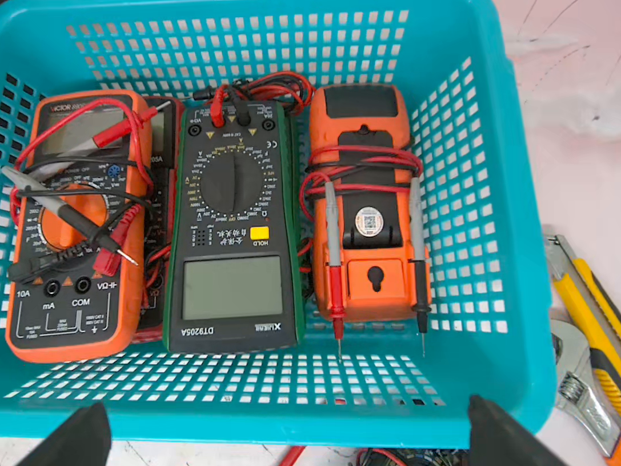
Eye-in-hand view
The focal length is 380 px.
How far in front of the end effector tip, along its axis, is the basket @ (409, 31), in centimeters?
Roughly 24.2 cm.
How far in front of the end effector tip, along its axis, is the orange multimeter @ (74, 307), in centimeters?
Roughly 11.8 cm.
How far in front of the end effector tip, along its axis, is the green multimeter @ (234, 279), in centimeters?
Roughly 13.7 cm.
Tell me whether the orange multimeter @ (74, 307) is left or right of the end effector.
Left.
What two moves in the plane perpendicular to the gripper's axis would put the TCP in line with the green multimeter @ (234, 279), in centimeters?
3.1 cm to the left and 5.9 cm down.
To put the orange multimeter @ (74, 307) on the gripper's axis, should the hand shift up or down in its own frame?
Down.
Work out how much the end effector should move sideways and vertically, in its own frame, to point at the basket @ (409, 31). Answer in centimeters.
9.1 cm to the right and 7.0 cm up.
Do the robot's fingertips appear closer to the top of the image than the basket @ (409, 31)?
No.
